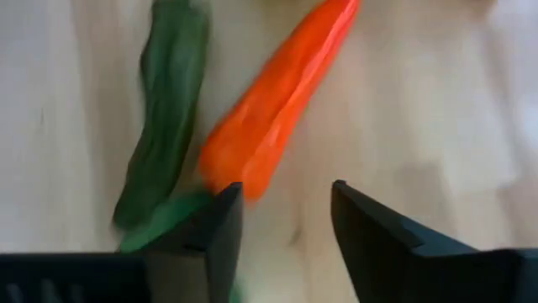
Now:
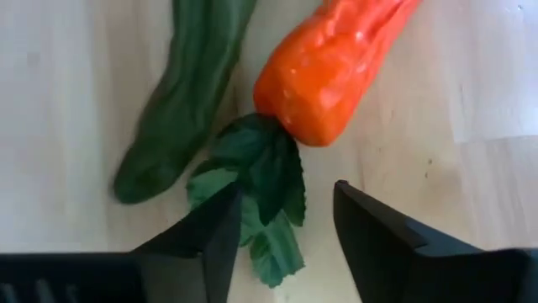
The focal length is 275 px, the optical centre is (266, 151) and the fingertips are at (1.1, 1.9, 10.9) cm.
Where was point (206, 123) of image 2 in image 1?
[175, 170]
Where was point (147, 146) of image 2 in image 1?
[136, 187]
